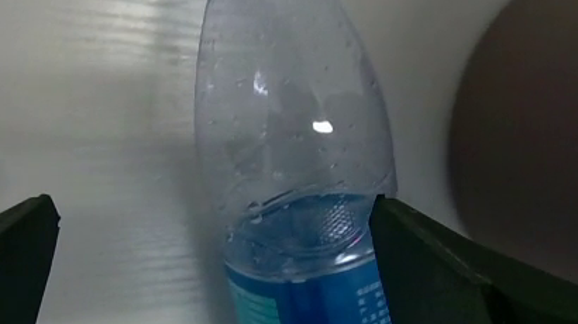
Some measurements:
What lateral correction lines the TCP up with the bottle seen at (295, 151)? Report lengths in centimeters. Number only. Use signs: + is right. 2.6
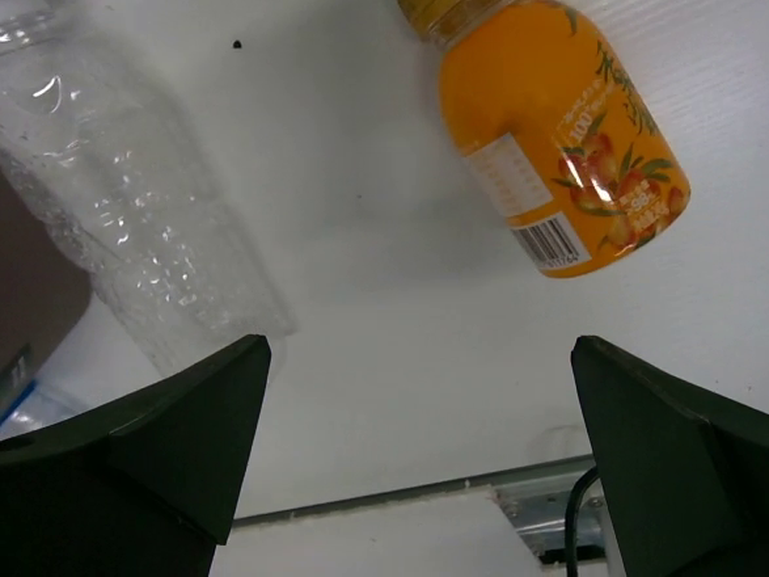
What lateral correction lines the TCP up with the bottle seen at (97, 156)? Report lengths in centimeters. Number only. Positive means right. -15.9
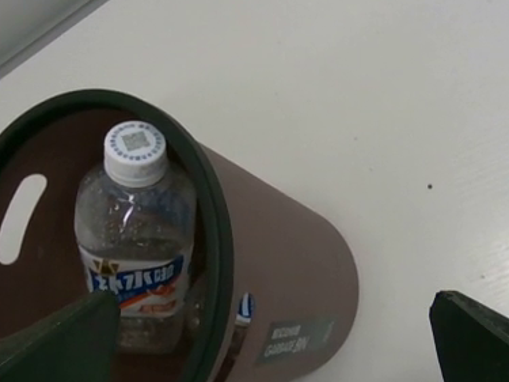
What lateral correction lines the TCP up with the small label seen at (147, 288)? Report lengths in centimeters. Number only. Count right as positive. -7.4
